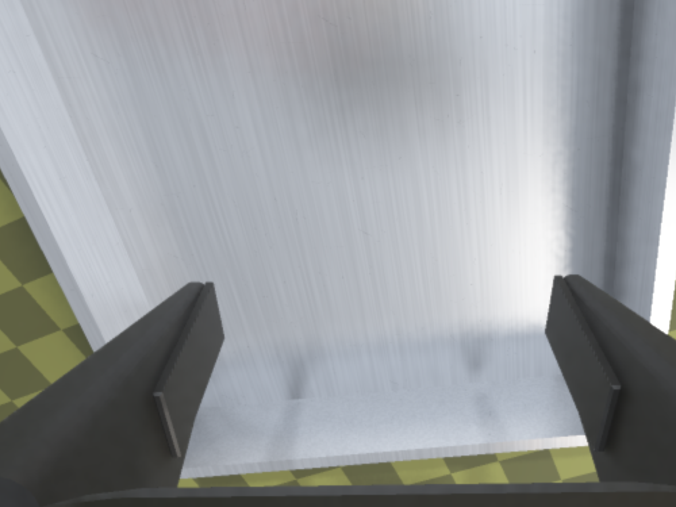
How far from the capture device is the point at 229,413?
0.23 metres

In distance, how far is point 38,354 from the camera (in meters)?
0.23

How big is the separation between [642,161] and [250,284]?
132 millimetres

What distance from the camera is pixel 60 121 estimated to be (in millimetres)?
168

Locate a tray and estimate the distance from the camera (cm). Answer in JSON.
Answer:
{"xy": [344, 153], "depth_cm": 17.1}

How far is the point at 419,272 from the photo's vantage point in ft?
0.63

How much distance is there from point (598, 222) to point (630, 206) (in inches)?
0.56

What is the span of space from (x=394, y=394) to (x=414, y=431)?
21 millimetres

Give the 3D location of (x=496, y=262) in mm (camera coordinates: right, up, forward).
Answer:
(55, -3, 186)

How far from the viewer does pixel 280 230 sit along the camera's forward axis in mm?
187

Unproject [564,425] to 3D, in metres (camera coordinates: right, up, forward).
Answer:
(0.079, -0.060, 0.188)

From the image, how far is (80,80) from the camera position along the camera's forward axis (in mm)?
167

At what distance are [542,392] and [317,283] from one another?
94 mm

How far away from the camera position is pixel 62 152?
0.17 metres

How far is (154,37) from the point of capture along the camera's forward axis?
159 mm
